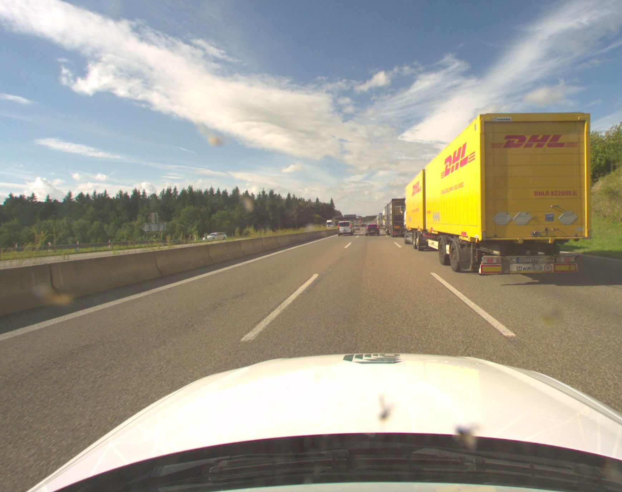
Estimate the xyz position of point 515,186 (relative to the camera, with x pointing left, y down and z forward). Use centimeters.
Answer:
(-475, -135, 729)

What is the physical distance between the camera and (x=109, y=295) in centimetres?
856

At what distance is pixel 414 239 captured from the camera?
2008cm

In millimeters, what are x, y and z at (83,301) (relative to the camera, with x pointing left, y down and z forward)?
(4528, 1076, 8046)

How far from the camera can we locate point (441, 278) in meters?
9.09

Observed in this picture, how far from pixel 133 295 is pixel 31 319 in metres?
1.99

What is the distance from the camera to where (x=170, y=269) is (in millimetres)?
12296

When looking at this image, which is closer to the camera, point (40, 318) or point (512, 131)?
point (40, 318)

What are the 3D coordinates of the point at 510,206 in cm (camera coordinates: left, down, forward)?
(-464, -89, 736)

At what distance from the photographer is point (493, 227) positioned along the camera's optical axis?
7459 millimetres

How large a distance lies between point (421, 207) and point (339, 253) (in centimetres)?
471

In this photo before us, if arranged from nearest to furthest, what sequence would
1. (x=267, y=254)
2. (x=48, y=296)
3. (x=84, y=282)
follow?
(x=48, y=296), (x=84, y=282), (x=267, y=254)

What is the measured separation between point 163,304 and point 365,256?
32.8ft

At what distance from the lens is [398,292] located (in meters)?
7.42

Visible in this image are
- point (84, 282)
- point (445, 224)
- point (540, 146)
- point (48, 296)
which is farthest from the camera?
point (445, 224)

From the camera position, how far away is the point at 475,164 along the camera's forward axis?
25.5 feet

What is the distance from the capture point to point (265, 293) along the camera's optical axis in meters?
7.98

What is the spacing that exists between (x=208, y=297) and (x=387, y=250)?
13.1 metres

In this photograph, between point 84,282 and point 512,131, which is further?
point 84,282

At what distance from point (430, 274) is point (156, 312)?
22.6 ft

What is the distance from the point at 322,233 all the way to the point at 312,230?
5.85 metres

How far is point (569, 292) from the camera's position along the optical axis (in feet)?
22.4

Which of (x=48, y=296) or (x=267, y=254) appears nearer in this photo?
(x=48, y=296)
